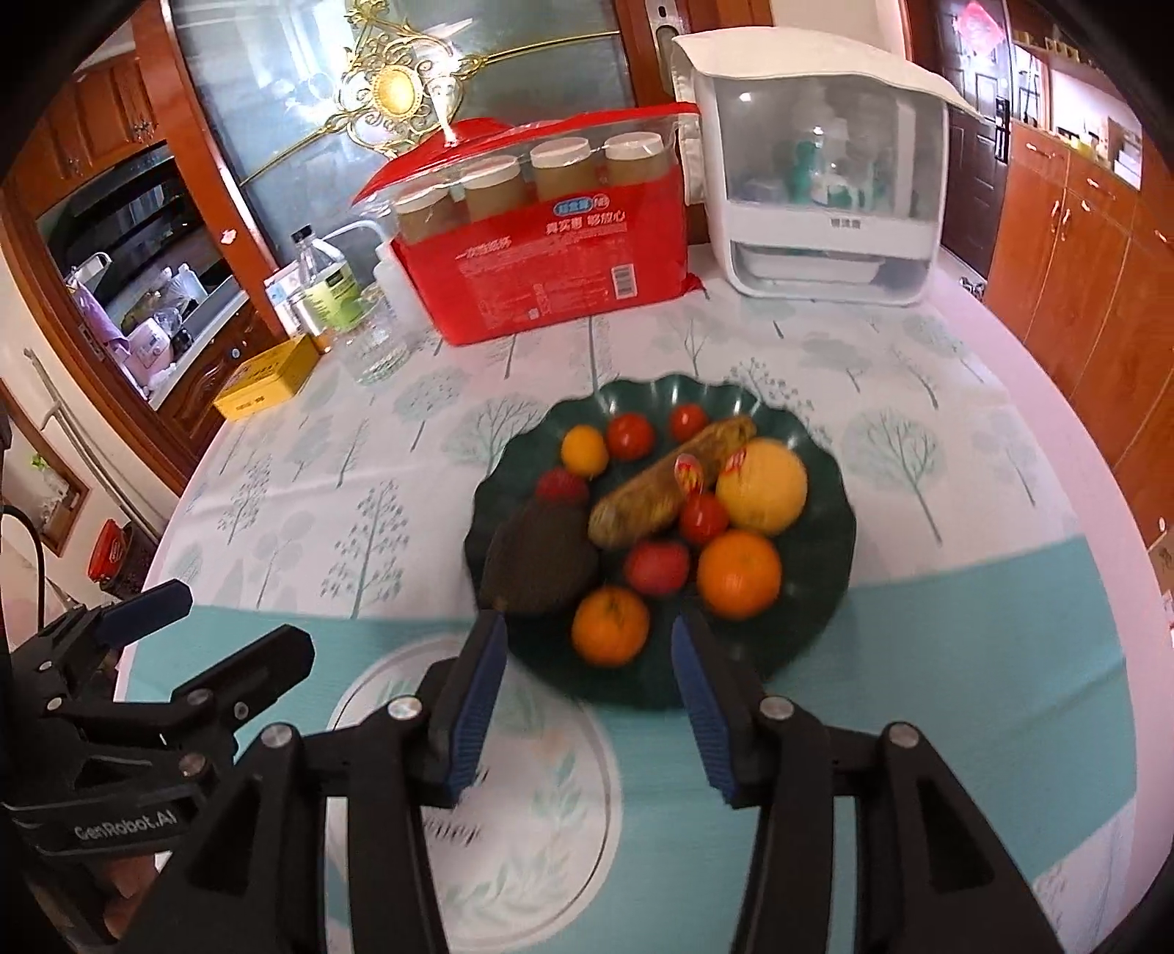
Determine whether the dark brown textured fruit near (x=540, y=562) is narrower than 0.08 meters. yes
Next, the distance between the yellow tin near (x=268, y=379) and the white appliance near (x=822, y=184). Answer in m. 0.705 meters
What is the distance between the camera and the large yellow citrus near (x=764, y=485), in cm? 23.1 centimeters
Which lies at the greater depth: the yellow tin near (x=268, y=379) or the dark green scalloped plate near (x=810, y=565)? the yellow tin
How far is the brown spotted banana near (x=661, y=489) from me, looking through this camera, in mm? 243 millimeters
